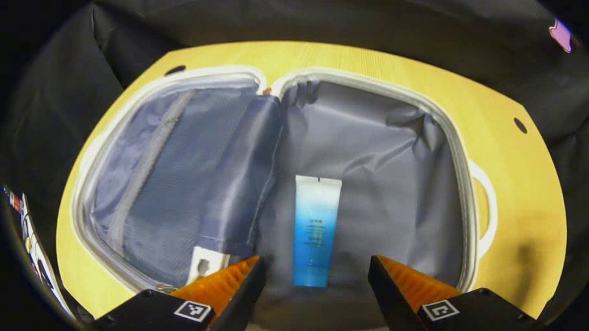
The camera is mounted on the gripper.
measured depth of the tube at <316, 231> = 16.6 centimetres
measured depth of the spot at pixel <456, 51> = 29.3 centimetres
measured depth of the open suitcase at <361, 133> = 24.4 centimetres
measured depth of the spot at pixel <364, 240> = 17.6 centimetres
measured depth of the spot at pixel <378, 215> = 19.0 centimetres
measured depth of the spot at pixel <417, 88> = 31.5 centimetres
